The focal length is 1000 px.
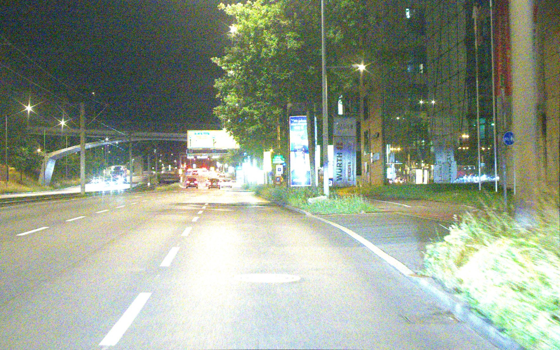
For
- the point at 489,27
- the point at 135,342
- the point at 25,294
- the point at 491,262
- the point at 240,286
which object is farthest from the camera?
the point at 489,27

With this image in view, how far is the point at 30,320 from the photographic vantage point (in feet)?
30.6

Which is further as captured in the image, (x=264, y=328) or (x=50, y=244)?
(x=50, y=244)

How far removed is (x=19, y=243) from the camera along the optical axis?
17.4 m

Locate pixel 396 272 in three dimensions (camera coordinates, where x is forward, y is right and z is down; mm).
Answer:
(13459, 1593, 1353)

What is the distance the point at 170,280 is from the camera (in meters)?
12.3

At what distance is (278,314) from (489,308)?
2.24 metres

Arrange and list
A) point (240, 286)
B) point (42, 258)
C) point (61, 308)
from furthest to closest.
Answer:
point (42, 258) > point (240, 286) > point (61, 308)

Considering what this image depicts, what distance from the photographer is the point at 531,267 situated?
8.50 metres

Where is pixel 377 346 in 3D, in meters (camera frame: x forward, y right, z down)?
(8.20, 0.81, 1.42)

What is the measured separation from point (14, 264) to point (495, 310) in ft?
26.9

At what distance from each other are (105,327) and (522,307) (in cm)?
368

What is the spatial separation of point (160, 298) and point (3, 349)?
9.95ft

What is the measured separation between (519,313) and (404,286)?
4.21m

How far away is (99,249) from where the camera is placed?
16.5 metres

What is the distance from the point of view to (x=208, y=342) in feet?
27.0

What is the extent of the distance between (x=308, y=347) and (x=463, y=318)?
2065 millimetres

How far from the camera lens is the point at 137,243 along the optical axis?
1785 centimetres

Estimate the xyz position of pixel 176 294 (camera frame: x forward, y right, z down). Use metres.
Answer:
(11.19, -1.14, 1.37)

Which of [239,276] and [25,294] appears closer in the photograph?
[25,294]

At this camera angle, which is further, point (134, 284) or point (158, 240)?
point (158, 240)

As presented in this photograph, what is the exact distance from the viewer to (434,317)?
31.9ft

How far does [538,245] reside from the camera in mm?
9712
